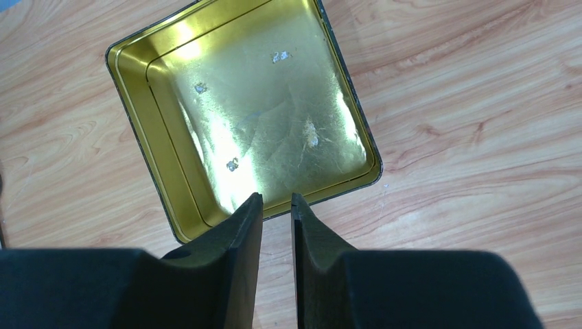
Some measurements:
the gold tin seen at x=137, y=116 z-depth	9.4 in
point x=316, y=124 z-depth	10.2 in
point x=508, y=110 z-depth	9.2 in
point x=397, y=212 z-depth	10.0 in
